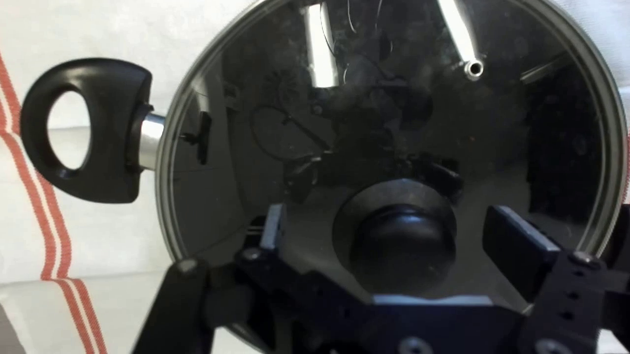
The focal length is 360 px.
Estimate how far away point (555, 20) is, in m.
0.161
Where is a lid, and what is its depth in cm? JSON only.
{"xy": [431, 106], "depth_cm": 17.5}
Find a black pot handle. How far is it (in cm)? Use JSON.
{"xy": [110, 81], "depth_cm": 19.4}
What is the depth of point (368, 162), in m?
0.184
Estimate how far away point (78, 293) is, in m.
0.386
